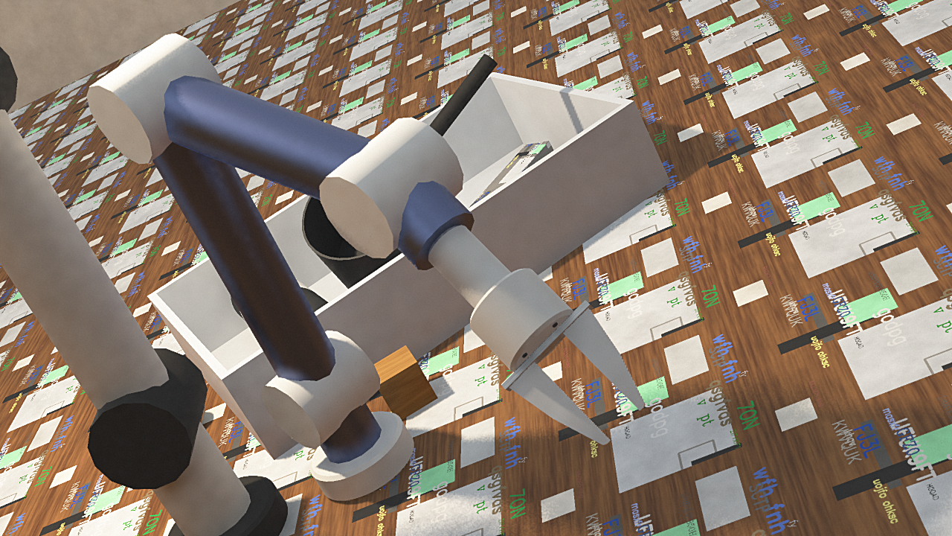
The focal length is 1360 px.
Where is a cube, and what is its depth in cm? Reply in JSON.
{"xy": [404, 383], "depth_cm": 149.9}
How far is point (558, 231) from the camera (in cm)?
166.1
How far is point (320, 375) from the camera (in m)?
1.37
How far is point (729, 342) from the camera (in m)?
1.34
